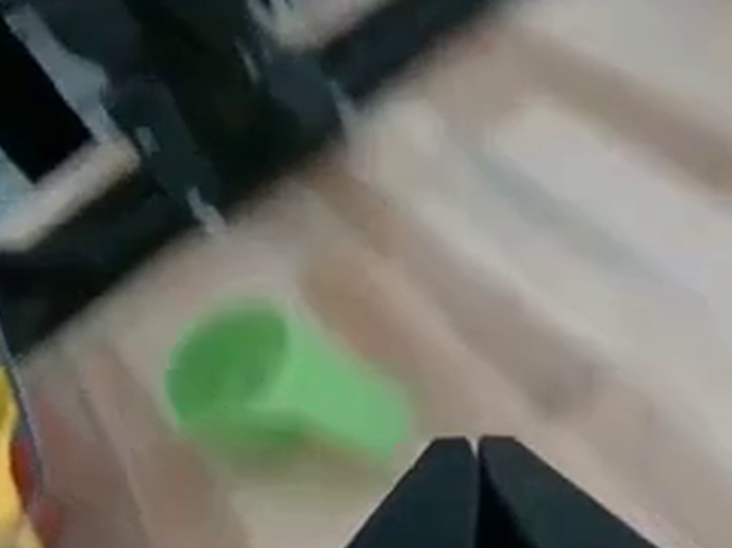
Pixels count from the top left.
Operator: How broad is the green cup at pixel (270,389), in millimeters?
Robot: It measures about 57 millimeters.
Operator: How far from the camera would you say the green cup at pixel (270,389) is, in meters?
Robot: Roughly 0.435 meters from the viewpoint.
